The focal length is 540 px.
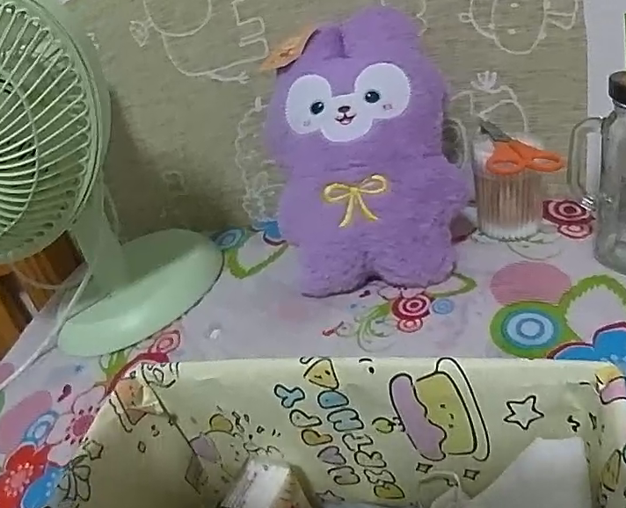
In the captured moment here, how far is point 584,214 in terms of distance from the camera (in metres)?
0.423

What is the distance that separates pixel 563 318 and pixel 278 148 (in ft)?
0.778

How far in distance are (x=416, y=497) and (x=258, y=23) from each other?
1.310 feet

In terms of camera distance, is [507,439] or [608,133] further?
[608,133]

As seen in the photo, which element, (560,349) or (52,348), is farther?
(52,348)

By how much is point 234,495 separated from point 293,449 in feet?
0.100

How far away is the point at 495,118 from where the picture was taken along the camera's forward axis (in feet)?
1.443

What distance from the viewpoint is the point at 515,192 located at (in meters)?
0.389

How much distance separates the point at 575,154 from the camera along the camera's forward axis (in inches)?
14.91

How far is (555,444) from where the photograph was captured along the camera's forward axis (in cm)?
14.1

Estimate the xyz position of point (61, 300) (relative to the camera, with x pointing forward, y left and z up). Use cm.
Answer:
(49.3, 24.8, -3.0)

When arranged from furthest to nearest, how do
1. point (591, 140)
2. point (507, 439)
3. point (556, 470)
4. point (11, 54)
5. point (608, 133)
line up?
point (591, 140)
point (608, 133)
point (11, 54)
point (507, 439)
point (556, 470)

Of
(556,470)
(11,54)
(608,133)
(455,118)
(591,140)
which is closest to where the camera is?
(556,470)

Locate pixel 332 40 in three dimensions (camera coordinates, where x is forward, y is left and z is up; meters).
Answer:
(0.406, -0.009, 0.170)

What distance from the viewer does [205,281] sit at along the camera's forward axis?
456 mm

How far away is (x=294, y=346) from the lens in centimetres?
35.9

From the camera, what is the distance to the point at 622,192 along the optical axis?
1.038ft

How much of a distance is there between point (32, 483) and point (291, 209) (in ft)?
0.868

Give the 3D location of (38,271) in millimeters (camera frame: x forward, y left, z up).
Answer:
(579, 322, 0)

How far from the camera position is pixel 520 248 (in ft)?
1.296

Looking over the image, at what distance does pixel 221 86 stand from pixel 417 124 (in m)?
0.203

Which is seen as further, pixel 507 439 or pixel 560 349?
pixel 560 349

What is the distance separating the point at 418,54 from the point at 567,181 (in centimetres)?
15.9
